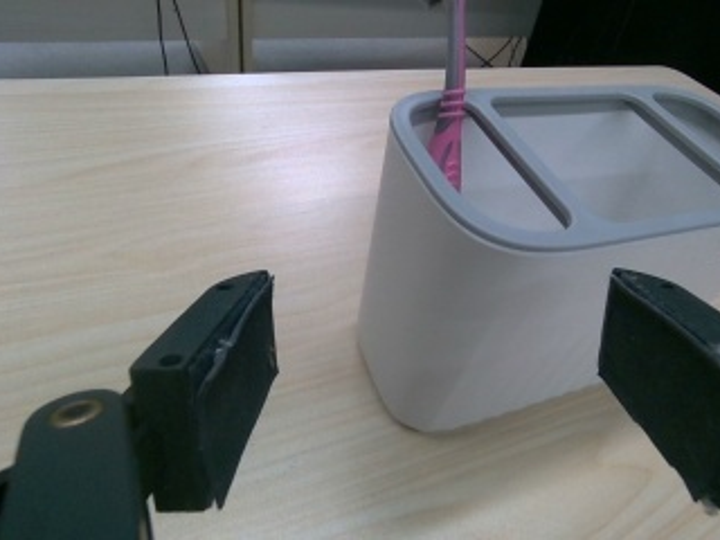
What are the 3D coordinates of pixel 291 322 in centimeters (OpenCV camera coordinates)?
(-3.1, 2.5, 22.9)

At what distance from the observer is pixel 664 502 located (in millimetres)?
190

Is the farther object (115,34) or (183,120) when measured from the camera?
(115,34)

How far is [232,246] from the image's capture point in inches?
10.14

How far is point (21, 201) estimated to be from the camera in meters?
0.260

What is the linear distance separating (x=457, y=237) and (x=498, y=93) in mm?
75

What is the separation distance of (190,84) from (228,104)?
0.037 metres

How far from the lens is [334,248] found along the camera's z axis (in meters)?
0.266

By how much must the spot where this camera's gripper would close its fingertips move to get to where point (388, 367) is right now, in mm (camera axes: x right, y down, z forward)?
(-6, 30, 75)

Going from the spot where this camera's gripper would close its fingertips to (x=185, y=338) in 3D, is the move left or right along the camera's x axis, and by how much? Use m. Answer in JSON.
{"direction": "left", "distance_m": 0.043}

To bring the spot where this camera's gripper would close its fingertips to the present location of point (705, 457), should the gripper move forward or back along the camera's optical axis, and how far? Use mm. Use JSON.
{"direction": "back", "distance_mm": 45}

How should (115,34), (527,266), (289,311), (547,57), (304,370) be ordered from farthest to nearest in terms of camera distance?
(547,57)
(115,34)
(289,311)
(304,370)
(527,266)

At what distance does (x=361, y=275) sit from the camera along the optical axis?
0.836ft

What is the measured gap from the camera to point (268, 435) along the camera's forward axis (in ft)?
0.627

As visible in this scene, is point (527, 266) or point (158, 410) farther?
point (527, 266)

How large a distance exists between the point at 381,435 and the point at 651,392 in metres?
0.131

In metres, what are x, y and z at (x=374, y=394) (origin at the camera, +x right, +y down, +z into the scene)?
(0.007, 0.053, 0.208)

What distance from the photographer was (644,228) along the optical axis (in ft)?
0.413

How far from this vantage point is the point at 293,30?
4.750 ft

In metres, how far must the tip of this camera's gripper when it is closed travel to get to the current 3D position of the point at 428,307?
0.035

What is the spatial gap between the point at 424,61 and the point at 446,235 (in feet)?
6.594

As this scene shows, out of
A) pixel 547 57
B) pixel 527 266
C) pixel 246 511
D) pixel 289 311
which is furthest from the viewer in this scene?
pixel 547 57

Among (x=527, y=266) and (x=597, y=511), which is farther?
(x=597, y=511)

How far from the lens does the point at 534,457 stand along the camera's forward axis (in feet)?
0.645

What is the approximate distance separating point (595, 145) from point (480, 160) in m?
0.071

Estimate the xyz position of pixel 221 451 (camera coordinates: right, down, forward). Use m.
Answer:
(-0.021, 0.028, 0.076)

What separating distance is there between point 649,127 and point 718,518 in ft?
0.529
